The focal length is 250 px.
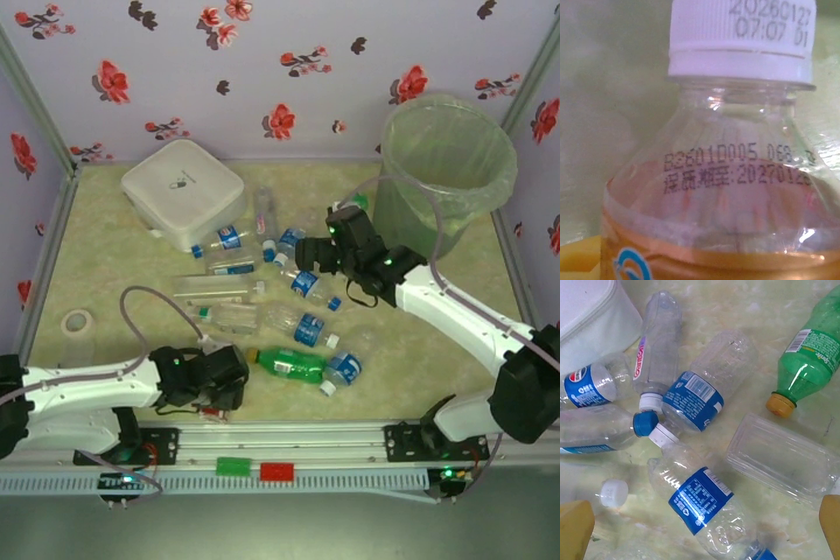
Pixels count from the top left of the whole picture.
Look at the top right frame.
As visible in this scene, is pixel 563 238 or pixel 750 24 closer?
pixel 750 24

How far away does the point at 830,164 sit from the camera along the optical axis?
10.1 cm

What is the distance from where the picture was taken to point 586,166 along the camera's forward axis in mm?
95

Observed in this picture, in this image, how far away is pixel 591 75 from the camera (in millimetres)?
88

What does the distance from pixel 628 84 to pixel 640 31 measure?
0.71 inches

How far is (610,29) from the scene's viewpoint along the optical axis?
8.6cm

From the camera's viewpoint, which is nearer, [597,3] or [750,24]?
[750,24]

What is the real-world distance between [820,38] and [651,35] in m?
0.061

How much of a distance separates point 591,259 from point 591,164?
3.5 cm

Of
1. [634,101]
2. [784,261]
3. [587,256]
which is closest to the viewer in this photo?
[784,261]

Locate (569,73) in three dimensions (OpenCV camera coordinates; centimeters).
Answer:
(-4.4, -2.2, 8.8)

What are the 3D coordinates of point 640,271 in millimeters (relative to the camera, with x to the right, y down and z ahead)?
(-11, 26, 49)

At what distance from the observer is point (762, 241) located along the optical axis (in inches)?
1.78

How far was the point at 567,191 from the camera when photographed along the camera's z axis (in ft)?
0.315

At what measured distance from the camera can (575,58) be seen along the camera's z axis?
8.7cm

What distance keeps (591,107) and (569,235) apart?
0.051 meters

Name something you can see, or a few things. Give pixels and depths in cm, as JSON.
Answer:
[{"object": "orange-labelled bottle", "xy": [735, 200], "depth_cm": 5.0}]

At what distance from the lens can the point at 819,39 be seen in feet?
0.297
